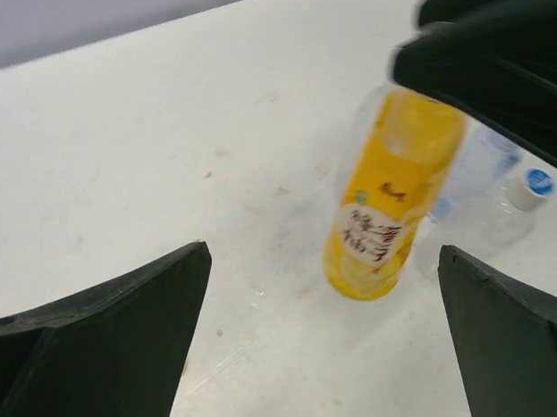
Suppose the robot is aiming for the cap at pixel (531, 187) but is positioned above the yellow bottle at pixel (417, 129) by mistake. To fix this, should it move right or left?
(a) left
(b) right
b
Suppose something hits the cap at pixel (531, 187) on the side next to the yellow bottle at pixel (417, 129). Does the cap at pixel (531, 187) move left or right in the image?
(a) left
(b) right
b
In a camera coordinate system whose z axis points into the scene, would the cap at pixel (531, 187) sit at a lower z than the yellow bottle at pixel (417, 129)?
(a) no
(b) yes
a
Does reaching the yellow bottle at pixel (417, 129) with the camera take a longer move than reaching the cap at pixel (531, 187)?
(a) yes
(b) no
b
